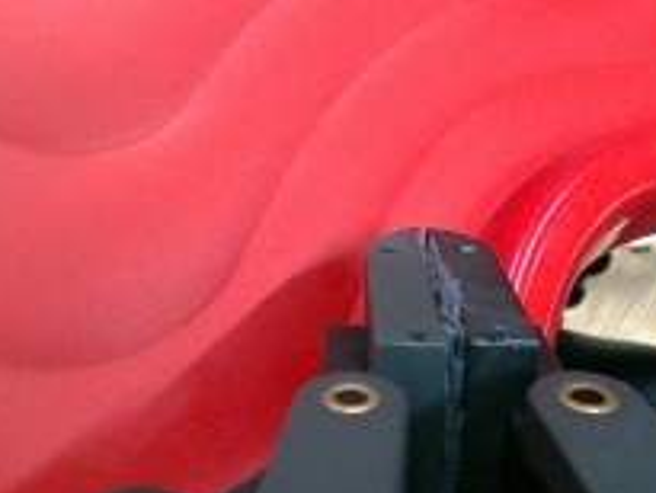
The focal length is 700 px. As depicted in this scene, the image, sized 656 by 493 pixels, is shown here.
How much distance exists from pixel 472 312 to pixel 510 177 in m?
0.06

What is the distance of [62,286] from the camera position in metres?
0.10

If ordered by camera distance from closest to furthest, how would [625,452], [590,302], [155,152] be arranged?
[625,452] → [155,152] → [590,302]

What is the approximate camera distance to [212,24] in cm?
11.4

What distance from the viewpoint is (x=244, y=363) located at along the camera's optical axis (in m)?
0.12

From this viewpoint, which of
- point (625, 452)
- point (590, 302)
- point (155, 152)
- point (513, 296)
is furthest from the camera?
point (590, 302)

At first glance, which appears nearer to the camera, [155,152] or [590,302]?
[155,152]

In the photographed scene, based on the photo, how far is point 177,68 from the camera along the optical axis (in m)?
0.11

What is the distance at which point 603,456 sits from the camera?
0.06 m

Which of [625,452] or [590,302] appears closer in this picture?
[625,452]

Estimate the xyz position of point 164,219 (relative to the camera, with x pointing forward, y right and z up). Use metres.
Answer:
(0.109, -0.025, 0.004)

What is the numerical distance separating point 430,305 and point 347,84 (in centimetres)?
5.4

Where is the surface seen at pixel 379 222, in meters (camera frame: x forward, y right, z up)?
(0.121, 0.009, 0.004)

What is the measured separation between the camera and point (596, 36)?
6.15 inches

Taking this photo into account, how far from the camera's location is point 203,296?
11.2 cm

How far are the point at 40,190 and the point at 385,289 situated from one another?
51 millimetres

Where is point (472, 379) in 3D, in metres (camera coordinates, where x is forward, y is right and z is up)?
(0.080, 0.017, -0.016)

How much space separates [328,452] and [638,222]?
0.10m

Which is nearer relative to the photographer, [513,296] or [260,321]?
[513,296]

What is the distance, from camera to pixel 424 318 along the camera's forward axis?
8.4 cm

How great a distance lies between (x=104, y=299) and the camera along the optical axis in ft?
0.34

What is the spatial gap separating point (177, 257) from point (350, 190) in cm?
3.3
